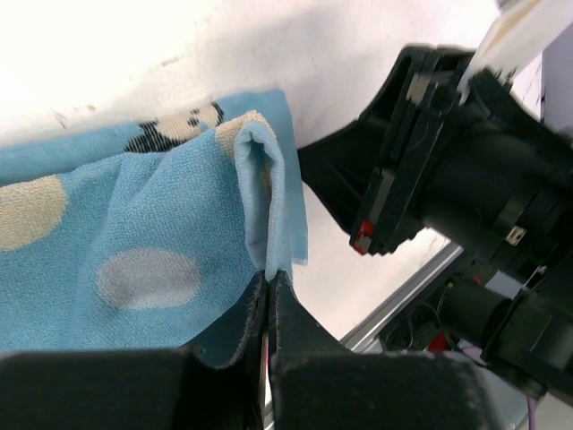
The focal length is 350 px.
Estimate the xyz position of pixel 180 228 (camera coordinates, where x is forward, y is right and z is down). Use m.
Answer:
(0.162, -0.052, 0.005)

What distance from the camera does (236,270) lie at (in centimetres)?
17.6

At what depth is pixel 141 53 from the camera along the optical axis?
0.18m

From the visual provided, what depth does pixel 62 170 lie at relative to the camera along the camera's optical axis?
0.16 metres

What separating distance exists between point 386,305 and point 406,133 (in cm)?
25.0

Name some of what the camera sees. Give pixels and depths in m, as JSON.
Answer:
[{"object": "light blue cartoon-print towel", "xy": [152, 215], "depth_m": 0.156}]

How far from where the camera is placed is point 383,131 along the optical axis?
0.17 metres

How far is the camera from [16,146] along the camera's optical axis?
0.16 metres

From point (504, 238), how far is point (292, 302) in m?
0.09

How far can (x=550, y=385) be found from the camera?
0.28m

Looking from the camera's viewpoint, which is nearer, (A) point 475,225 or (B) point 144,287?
(A) point 475,225

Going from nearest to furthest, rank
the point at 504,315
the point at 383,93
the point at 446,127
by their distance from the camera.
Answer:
the point at 446,127 < the point at 383,93 < the point at 504,315

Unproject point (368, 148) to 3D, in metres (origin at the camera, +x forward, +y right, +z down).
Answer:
(0.184, 0.040, -0.037)

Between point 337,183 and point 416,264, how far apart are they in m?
0.20

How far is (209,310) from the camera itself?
0.18 m

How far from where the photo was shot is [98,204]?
0.16m

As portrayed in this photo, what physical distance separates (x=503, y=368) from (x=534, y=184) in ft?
0.84

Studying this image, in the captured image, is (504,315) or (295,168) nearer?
(295,168)
